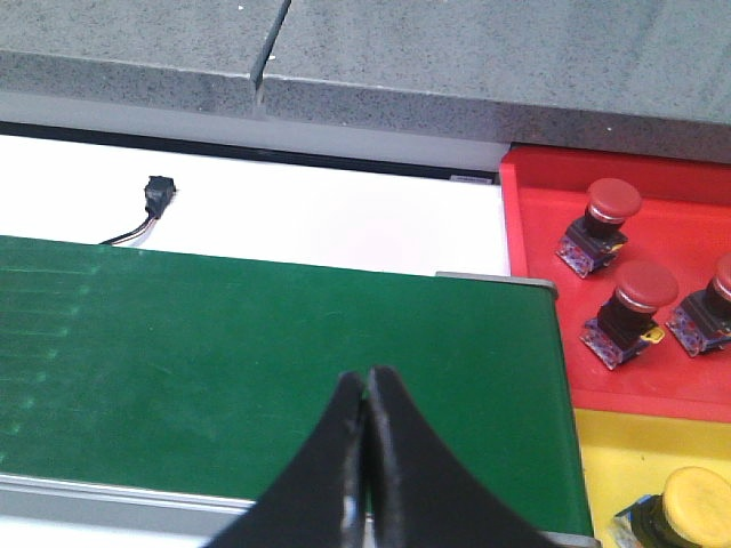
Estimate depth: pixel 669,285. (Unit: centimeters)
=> 35.3 centimeters or so.
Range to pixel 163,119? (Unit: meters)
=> Its depth is about 0.514 meters.
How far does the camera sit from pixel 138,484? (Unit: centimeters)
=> Approximately 27.3 centimeters.
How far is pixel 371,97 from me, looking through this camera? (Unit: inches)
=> Depth: 18.1 inches.
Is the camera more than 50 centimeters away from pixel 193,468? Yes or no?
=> no
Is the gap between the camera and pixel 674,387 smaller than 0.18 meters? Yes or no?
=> no
